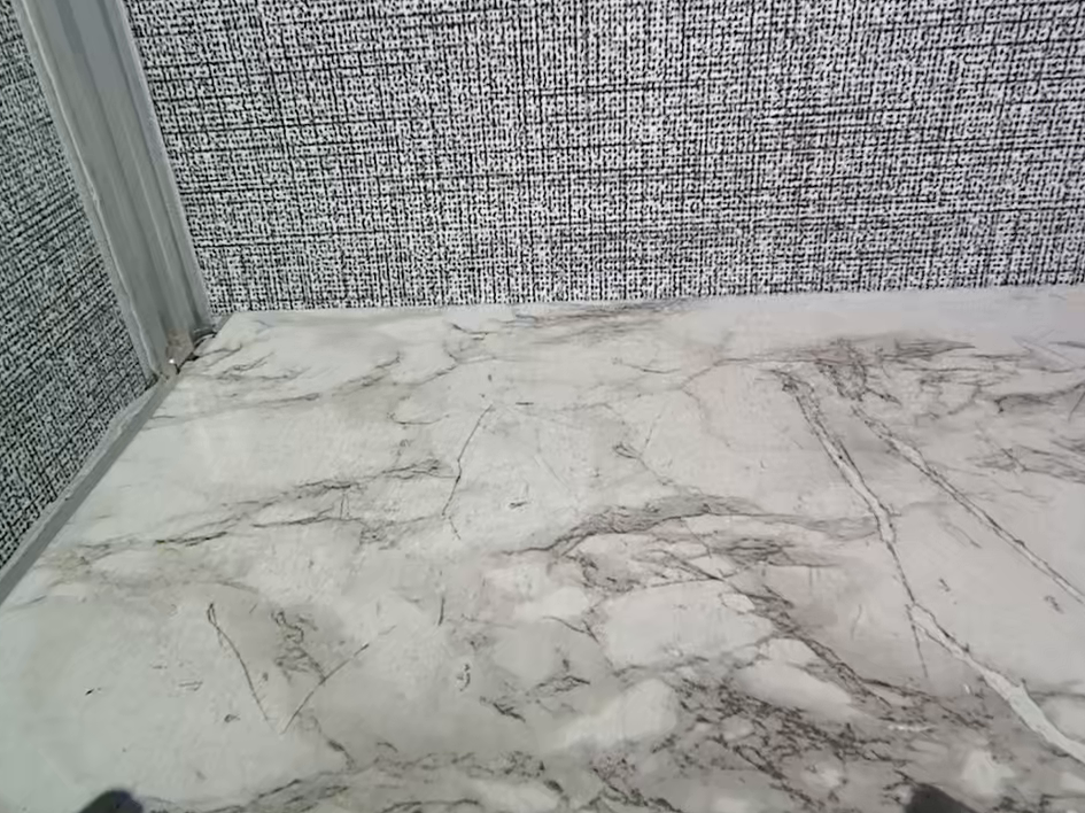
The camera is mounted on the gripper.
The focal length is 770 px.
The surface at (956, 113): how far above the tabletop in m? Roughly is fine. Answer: It's 0.08 meters up.
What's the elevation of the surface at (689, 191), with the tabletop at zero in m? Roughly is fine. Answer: It's 0.05 meters up.
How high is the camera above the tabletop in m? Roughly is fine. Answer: The camera is at 0.21 meters.
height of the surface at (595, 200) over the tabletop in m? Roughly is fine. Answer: It's 0.04 meters up.
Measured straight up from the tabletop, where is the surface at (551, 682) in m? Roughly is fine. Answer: Its height is 0.00 meters.
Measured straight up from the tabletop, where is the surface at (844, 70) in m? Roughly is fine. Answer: It's 0.11 meters up.
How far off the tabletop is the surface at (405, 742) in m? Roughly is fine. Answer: It's 0.00 meters up.
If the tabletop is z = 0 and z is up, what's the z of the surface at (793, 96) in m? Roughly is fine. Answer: Its height is 0.10 meters.
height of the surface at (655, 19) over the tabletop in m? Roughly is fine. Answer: Its height is 0.14 meters.
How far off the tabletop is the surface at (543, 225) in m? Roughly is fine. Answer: Its height is 0.03 meters.
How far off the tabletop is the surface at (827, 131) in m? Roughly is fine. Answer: Its height is 0.08 meters.
